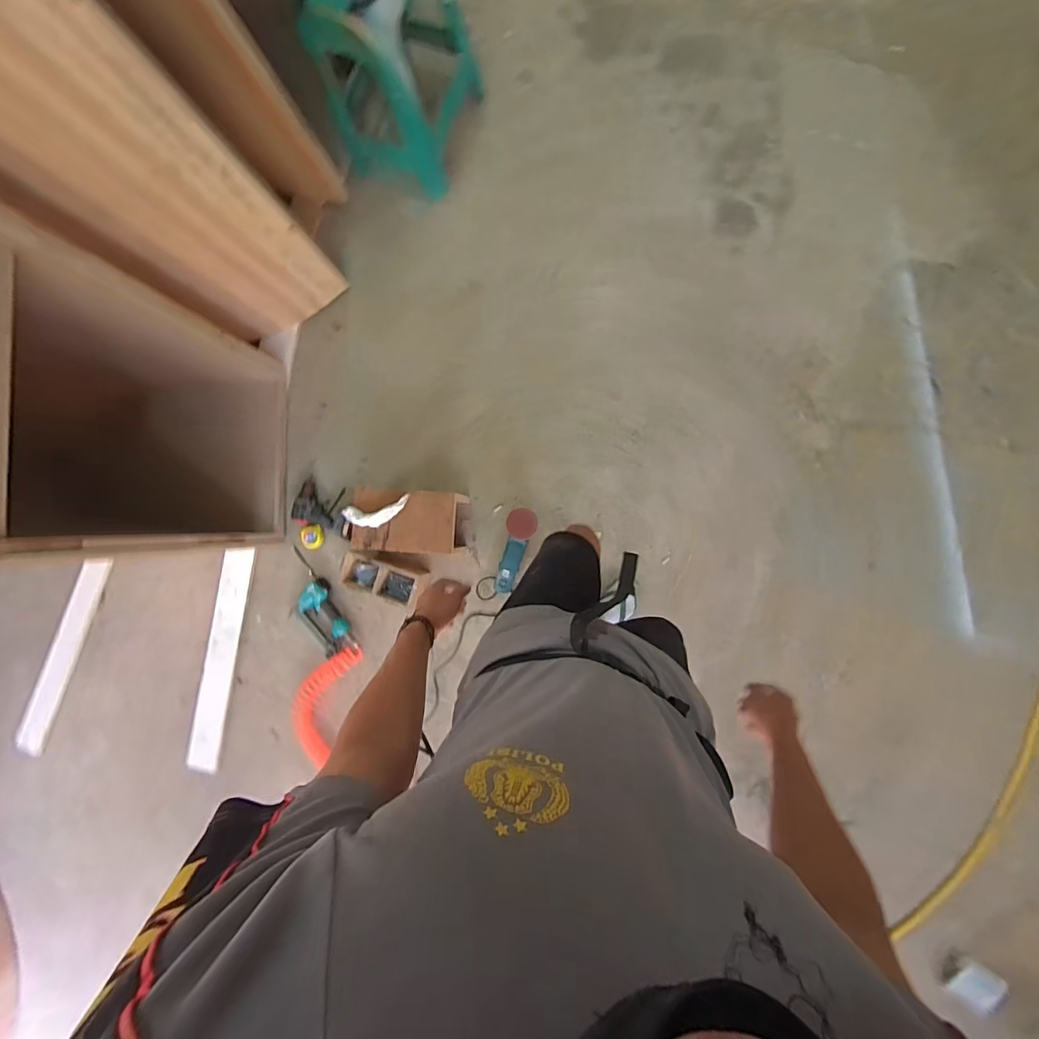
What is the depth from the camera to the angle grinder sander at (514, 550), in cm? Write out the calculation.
Opposite edges: (527, 508), (498, 594)
True size parallel to the image plane ≈ 28.5 cm
Size in the image = √((527 − 498)² + (594 − 508)²) = 91 px
Focal length ≈ 470 px
Distance = focal length × true size / size in the image = 470 × 28.5 / 91 = 147.2 cm
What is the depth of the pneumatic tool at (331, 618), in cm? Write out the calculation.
Opposite edges: (306, 583), (342, 651)
True size parallel to the image plane ≈ 26.5 cm
Size in the image = √((342 − 306)² + (651 − 583)²) = 77 px
Distance = focal length × true size / size in the image = 470 × 26.5 / 77 = 161.8 cm
